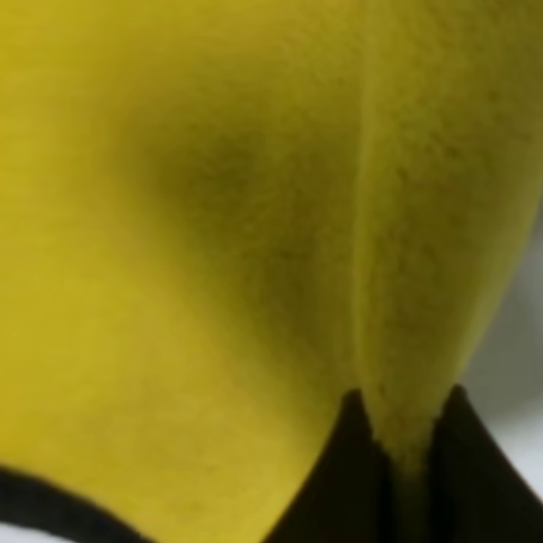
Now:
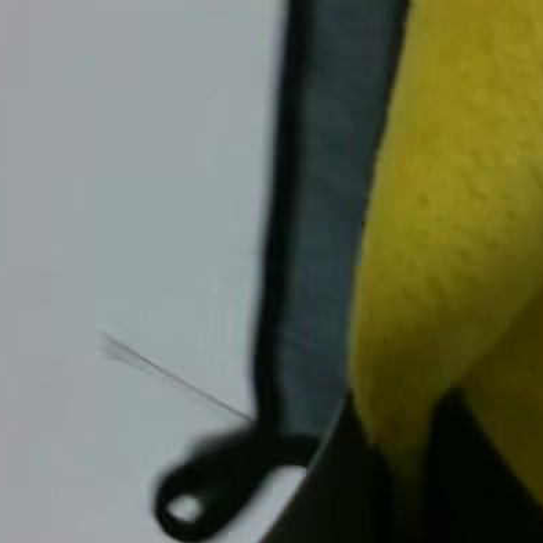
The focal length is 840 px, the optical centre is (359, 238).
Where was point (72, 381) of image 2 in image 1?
out of view
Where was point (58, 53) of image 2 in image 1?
out of view
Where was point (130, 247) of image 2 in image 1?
out of view
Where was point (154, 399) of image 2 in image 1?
out of view
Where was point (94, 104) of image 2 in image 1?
out of view
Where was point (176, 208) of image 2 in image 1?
out of view
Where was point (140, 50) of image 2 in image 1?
out of view
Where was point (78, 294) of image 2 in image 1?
out of view
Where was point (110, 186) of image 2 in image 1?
out of view
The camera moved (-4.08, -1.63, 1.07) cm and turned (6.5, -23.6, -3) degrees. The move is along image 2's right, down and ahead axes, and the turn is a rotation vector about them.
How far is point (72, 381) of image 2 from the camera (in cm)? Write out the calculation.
Same point in image 1: out of view, so can't triangulate
Depth ~ 25.3 cm
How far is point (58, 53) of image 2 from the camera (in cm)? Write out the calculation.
Same point in image 1: out of view, so can't triangulate
Depth ~ 24.8 cm
